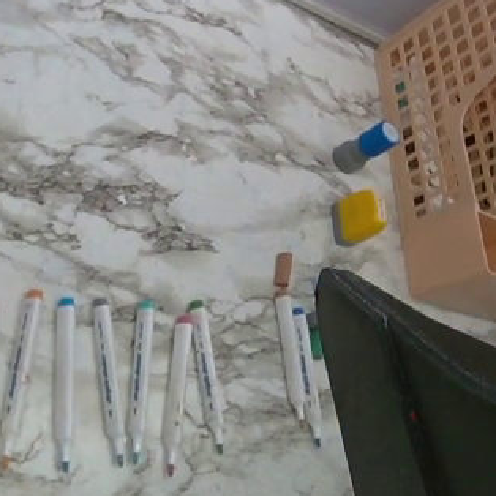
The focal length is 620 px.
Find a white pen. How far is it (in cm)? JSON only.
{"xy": [35, 297], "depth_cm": 41.2}
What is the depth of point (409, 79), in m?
0.698
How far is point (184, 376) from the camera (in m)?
0.447
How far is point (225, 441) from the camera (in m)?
0.454
